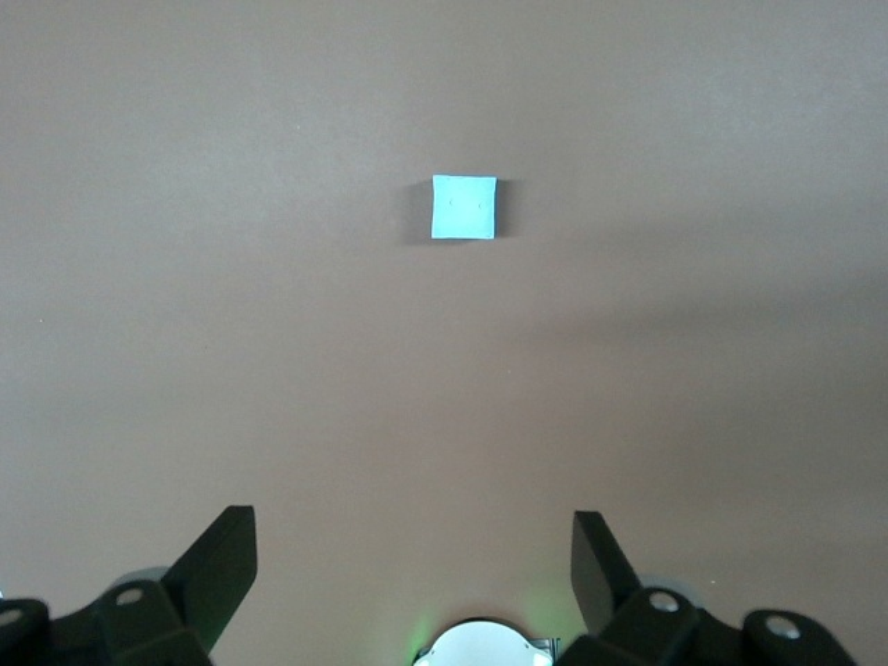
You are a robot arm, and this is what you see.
Operator: How broad is the blue block located at column 464, row 197? (in mm) Just the number.
Robot: 58
Operator: Need depth of the blue block located at column 464, row 197 from the camera. (in mm) Just the number.
Robot: 511
